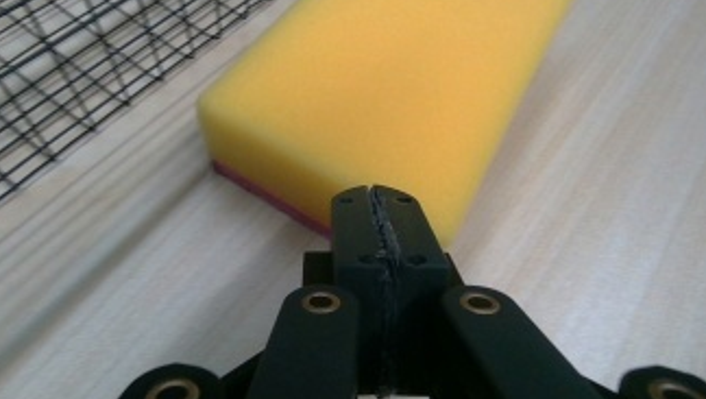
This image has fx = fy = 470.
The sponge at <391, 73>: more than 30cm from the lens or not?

No

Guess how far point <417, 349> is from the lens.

7.8cm

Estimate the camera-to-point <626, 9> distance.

19.8cm

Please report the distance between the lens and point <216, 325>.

12.1cm

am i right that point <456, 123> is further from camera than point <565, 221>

No

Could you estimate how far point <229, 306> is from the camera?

12.3cm

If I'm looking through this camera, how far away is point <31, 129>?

13.6cm

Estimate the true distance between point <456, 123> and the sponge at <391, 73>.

2.2cm

